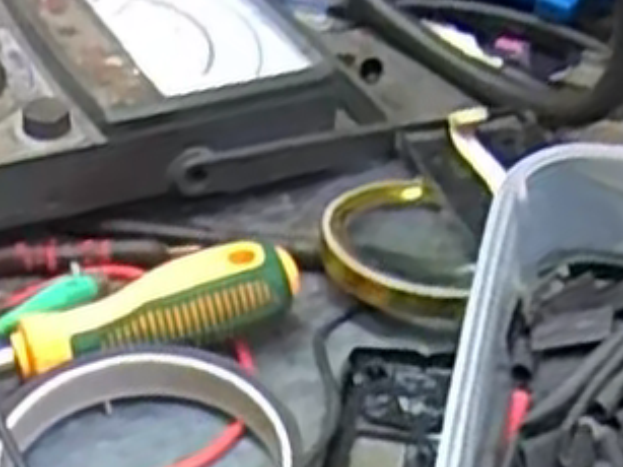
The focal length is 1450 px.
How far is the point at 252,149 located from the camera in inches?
19.75

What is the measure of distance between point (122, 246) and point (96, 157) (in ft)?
0.11

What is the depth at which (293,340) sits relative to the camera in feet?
1.49

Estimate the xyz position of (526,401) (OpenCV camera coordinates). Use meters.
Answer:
(0.053, 0.042, 0.365)

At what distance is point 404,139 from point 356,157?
0.02 meters

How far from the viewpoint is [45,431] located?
41.8 cm

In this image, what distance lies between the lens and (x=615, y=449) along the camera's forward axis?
0.35 m

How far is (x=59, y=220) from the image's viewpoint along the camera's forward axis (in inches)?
18.94

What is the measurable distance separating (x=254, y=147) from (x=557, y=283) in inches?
5.73

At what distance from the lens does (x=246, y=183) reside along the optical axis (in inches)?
19.99

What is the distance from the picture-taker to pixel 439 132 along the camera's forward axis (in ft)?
1.73

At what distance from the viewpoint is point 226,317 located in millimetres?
438

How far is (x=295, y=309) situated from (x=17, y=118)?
0.366 ft

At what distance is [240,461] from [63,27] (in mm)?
183

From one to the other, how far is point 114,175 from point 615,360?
187mm

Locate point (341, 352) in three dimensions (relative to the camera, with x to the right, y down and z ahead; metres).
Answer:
(0.009, 0.037, 0.455)

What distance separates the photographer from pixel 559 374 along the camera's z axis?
370mm

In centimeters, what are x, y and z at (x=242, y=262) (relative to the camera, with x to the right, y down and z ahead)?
(-2.1, 0.9, 44.0)
